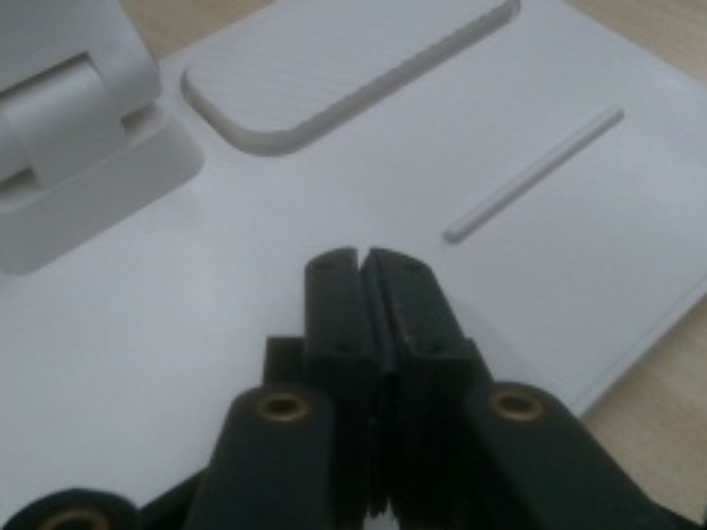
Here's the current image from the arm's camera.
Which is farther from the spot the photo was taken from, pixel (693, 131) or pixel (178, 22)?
pixel (178, 22)
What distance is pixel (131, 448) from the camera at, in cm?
10.3
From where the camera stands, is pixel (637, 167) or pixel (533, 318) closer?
pixel (533, 318)
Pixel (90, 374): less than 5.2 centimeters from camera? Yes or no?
No.
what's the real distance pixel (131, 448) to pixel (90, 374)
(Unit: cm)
1.6
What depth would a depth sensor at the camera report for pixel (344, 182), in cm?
13.4
